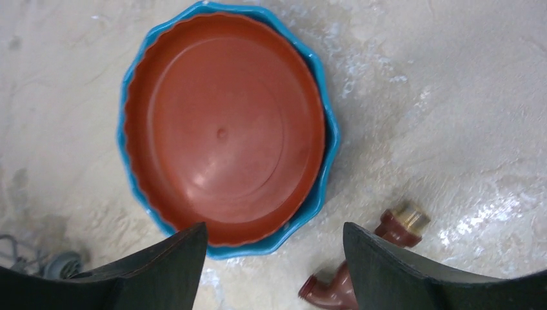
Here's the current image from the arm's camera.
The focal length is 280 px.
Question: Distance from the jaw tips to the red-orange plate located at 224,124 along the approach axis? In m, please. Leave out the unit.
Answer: 0.103

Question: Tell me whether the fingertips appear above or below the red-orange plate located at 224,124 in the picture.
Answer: below

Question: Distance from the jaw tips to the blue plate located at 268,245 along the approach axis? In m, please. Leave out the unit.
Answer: 0.026

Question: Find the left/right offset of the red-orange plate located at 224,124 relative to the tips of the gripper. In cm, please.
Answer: 4.0 to the left

